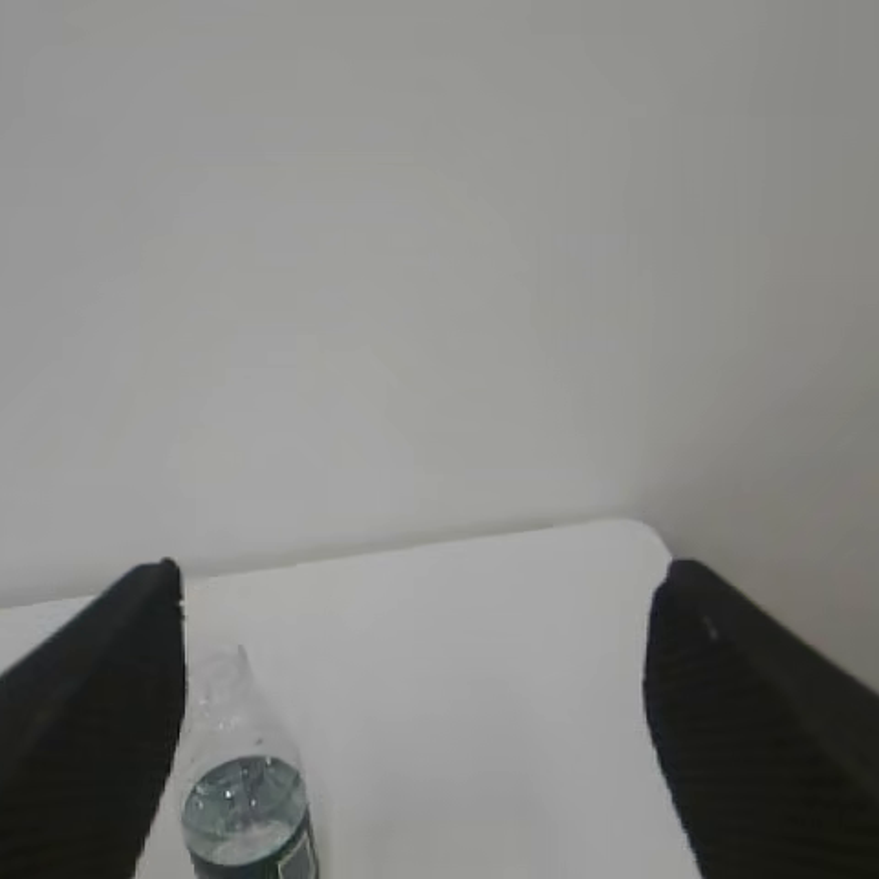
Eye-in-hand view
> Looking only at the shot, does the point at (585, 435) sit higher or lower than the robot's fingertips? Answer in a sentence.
The point at (585, 435) is higher in the shot.
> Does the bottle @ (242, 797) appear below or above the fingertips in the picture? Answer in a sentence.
The bottle @ (242, 797) appears below the fingertips in the picture.
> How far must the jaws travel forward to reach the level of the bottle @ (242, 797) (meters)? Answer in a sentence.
The approach-axis offset between the TCP and the bottle @ (242, 797) is 0.188 meters.
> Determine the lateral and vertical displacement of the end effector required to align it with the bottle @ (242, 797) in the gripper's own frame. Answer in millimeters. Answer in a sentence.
To center the bottle @ (242, 797) on the tool axis, the gripper moves 69 millimeters left and 242 millimeters down.
